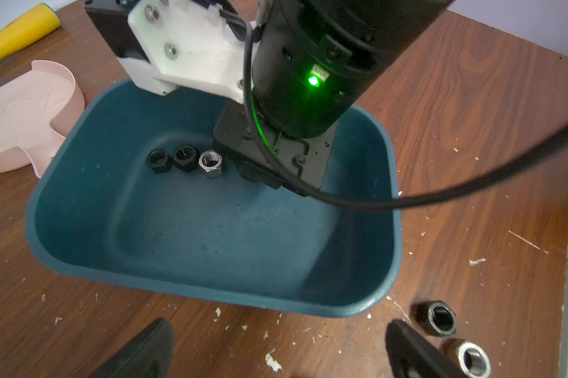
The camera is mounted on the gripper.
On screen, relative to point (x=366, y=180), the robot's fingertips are lower.
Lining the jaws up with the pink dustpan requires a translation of 0.285 m to the left and 0.045 m up.
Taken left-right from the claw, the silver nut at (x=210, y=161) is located 0.069 m to the left.
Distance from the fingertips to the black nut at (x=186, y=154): 0.191 m.
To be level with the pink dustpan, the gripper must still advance 0.188 m.
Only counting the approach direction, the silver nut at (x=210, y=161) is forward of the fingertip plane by 0.164 m.
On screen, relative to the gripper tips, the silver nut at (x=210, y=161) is higher.
